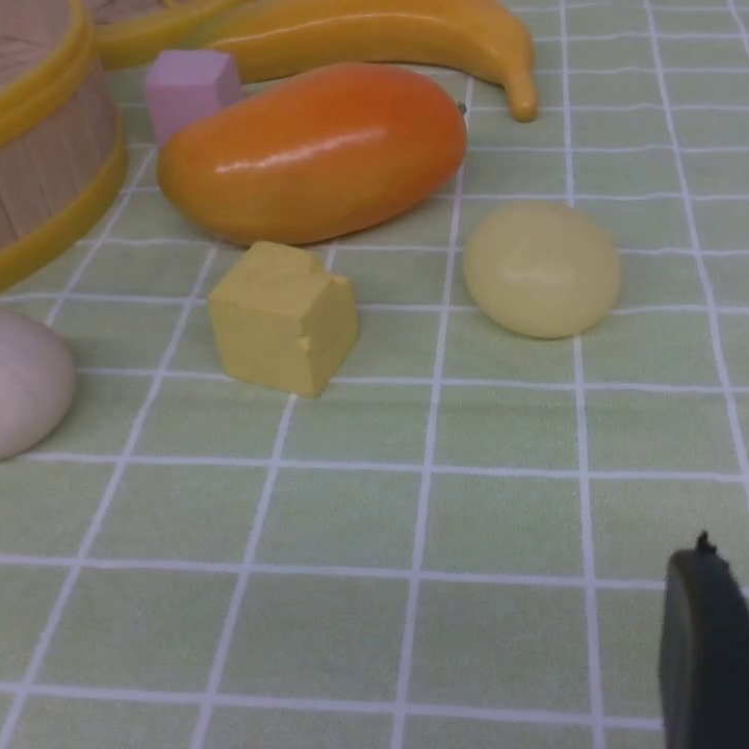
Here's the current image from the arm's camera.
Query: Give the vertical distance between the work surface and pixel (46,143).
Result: 4.4 cm
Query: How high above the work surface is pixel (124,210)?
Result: 0.0 cm
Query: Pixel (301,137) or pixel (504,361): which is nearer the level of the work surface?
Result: pixel (504,361)
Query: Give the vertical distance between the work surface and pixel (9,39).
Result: 2.9 cm
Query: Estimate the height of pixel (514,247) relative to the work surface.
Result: 3.3 cm
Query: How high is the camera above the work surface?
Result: 21.8 cm
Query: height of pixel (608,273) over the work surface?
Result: 2.3 cm
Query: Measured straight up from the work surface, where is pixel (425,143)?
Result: 3.6 cm
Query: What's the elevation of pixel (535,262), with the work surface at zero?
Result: 3.0 cm
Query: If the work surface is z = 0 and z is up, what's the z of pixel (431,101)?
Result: 4.6 cm
